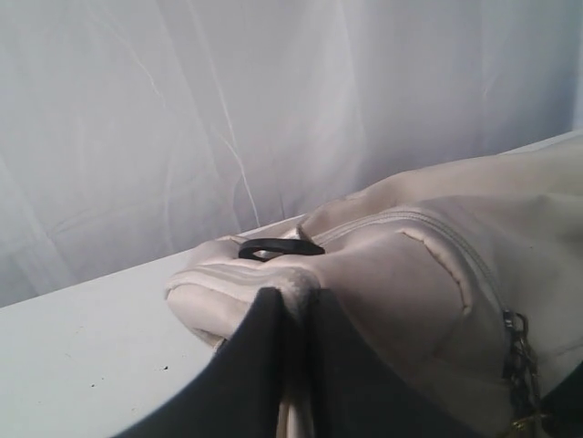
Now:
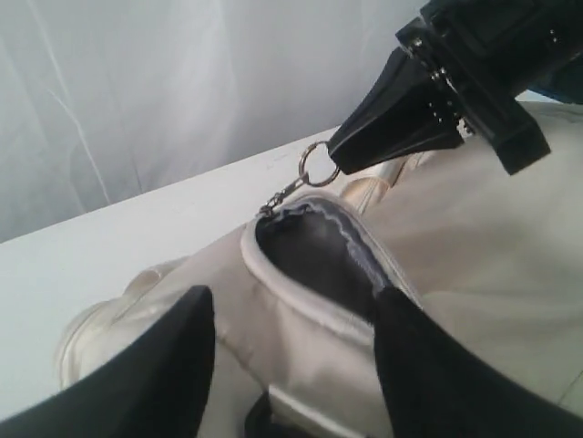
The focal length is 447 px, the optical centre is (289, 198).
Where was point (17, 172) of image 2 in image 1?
[197, 200]
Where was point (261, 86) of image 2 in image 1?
[388, 128]
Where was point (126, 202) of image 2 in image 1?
[273, 225]
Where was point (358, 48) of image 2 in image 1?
[481, 89]
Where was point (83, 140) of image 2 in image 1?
[243, 176]
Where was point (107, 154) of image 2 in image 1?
[260, 188]
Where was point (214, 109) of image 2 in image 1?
[346, 149]
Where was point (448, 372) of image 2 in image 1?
on the gripper
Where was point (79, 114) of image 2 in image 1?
[242, 156]
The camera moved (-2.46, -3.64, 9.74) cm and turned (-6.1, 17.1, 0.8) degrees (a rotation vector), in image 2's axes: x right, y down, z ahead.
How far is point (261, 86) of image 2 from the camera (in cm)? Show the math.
Same point in image 1: (388, 128)
Lens distortion: small
With the camera's turn undone = (388, 128) rotated by (6.1, -17.1, -0.8) degrees = (252, 79)
Disparity in x = 252 - 261 = -9 px, too small to triangulate
Depth ≈ 71.8 cm
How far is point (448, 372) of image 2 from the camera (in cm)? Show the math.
Same point in image 1: it moves with the camera, so can't triangulate
Depth ≈ 7.8 cm
